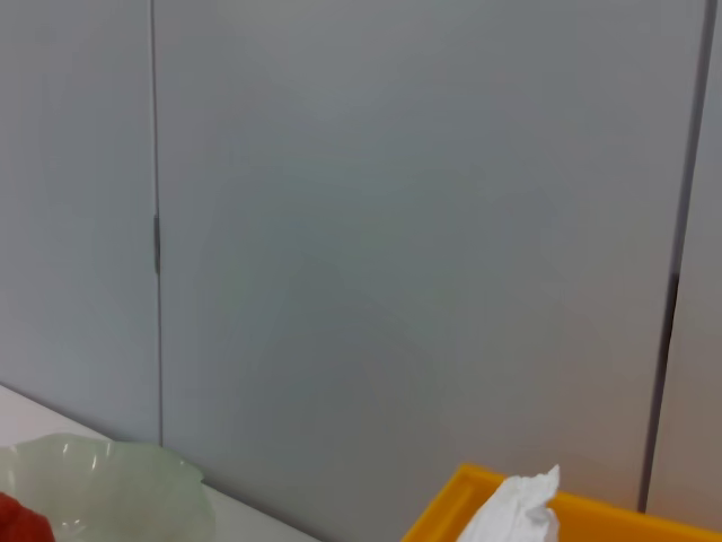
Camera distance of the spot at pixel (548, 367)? 39.3 centimetres from the camera.
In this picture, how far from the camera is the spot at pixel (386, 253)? 44.4 centimetres from the camera.
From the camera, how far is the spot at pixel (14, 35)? About 64.3 centimetres.
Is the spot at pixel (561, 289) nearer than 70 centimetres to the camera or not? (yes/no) yes
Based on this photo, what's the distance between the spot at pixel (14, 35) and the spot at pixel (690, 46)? Around 58.8 centimetres, point to point.
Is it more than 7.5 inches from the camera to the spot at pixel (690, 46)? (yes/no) yes
